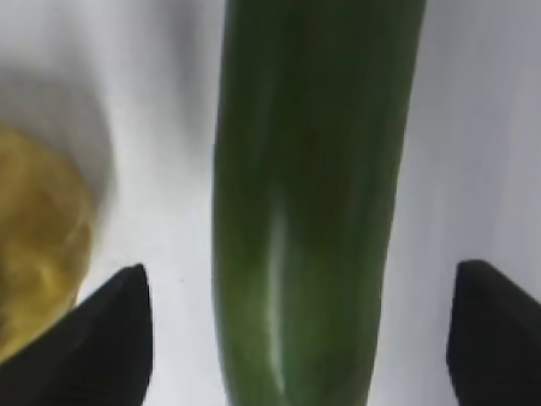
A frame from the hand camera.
farther item, the point at <71, 293> vs the point at <330, 111> - the point at <71, 293>
farther item, the point at <303, 358> vs the point at <464, 405> - the point at <303, 358>
farther item, the point at <97, 61> vs the cucumber at <304, 214> - the point at <97, 61>
camera range to the point at <100, 333> - 9.4 centimetres
lens-to-point at <95, 298> distance - 10.3 centimetres
Euclidean distance the cucumber at <304, 214> to the point at <330, 111> - 2.4 centimetres
d(the point at <97, 61>, the point at <303, 358>) - 9.9 centimetres
